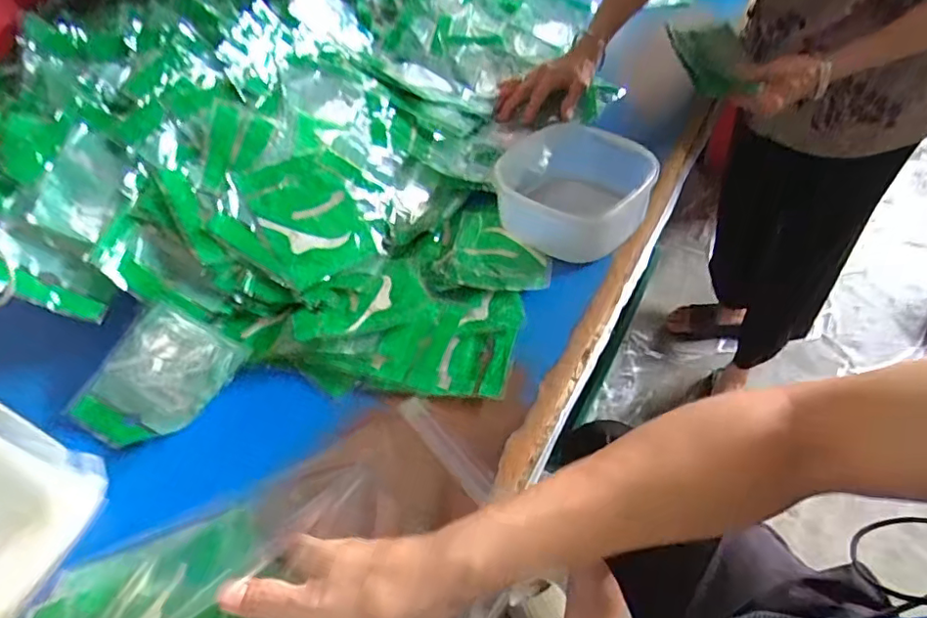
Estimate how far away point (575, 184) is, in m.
0.623
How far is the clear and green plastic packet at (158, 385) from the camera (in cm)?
54.8
